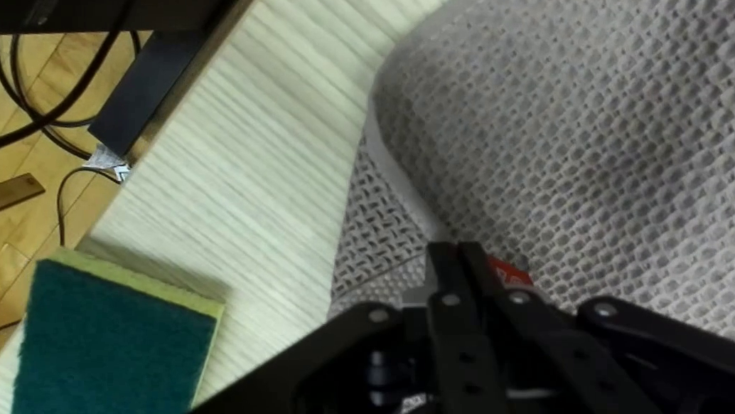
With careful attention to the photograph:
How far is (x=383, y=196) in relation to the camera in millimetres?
180

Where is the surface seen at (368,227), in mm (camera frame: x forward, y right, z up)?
(184, 0, -7)

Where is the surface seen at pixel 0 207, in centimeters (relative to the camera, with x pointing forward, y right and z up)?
(34.9, -24.9, 0.0)

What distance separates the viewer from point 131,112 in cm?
86.1

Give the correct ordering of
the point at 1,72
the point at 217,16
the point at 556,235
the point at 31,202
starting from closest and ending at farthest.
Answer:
1. the point at 556,235
2. the point at 217,16
3. the point at 1,72
4. the point at 31,202

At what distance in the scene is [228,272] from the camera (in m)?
0.206

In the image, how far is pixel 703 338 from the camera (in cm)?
10.9

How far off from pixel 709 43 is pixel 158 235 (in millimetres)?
198

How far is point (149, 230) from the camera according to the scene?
0.202 metres

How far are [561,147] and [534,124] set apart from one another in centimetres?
1.2

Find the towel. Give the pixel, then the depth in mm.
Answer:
(613, 163), 173 mm

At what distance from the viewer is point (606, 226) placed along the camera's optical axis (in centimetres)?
17.8

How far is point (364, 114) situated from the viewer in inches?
7.17

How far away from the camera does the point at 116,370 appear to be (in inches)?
8.01

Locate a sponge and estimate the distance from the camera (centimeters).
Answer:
(108, 375), 20.4 centimeters

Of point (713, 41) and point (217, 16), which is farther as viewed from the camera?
point (217, 16)

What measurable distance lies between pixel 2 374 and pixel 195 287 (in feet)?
0.350

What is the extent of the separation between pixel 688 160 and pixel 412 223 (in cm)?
9.0

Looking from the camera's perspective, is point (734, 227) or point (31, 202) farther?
point (31, 202)
